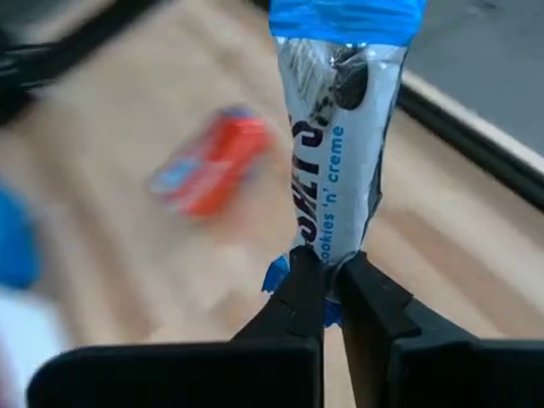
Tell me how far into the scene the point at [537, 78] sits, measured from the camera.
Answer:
1244 millimeters.
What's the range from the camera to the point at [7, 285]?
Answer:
396 millimeters.
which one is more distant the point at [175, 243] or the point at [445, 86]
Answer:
The point at [445, 86].
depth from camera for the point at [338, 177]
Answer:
86 millimeters.
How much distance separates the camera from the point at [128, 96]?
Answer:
520 millimeters.
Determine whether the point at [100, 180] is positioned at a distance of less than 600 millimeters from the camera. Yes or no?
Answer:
Yes.
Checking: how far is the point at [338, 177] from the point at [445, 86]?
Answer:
1488 millimeters.
